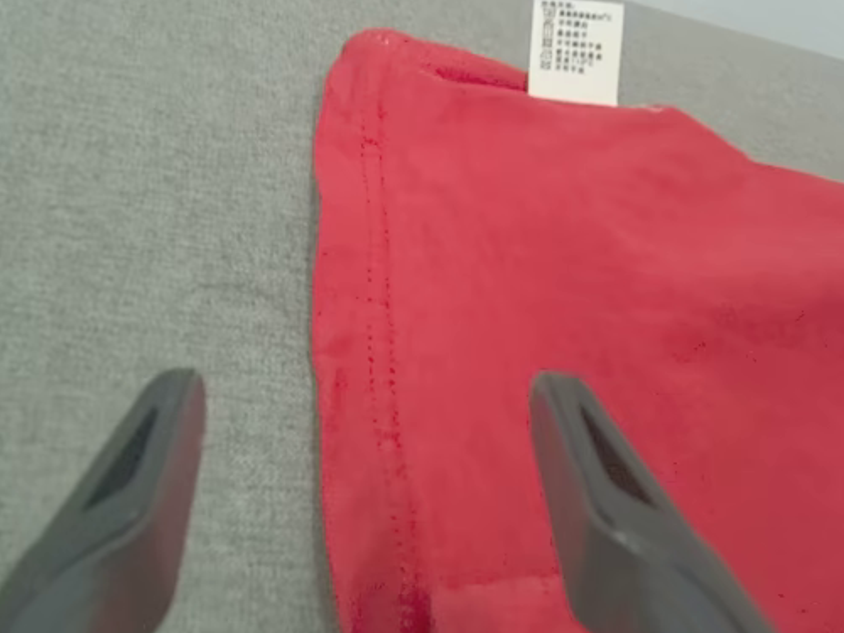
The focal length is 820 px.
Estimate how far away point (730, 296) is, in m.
0.192
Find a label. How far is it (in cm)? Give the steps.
Pixel: (573, 22)
Edges: (571, 100), (579, 1)
Size in pixels = sqrt((579 - 571)^2 + (100 - 1)^2) = 99 px
Physical size ≈ 2.8 cm
Depth = focal length * physical size / size in pixels = 820 * 2.8 / 99 = 23.2 cm
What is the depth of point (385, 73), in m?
0.214
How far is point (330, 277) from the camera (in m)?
0.172
